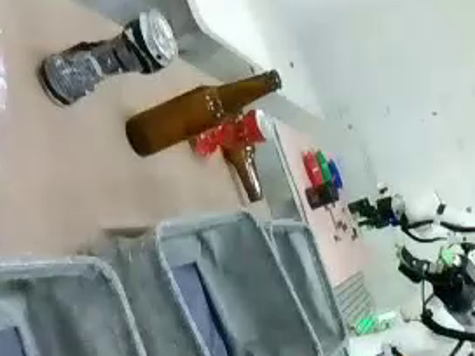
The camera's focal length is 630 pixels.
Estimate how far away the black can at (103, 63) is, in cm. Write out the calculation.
Actual span ~ 13.8 cm
Edges: (45, 91), (172, 31)
Span in the image = sqrt((172 - 45)**2 + (91 - 31)**2) = 140 px
Distance = focal length * actual span / span in the image = 630 * 13.8 / 140 = 62.1 cm
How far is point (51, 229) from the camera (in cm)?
53.1
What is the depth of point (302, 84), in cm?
291.2
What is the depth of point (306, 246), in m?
1.117
